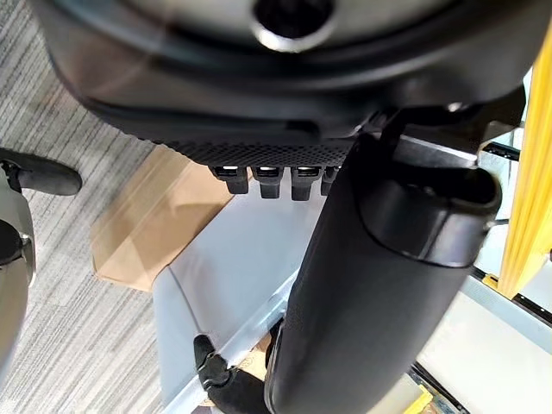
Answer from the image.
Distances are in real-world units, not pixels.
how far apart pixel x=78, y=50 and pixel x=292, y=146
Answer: Going straight from pixel x=78, y=50 to pixel x=292, y=146 covers 4.8 cm.
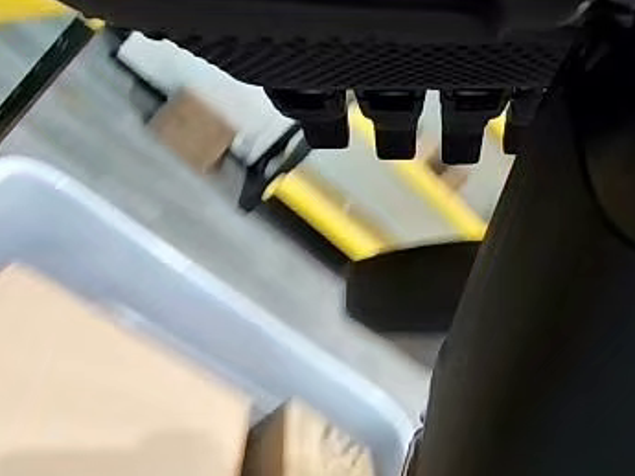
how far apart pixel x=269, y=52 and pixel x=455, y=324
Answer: Going straight from pixel x=269, y=52 to pixel x=455, y=324 covers 4.7 cm.
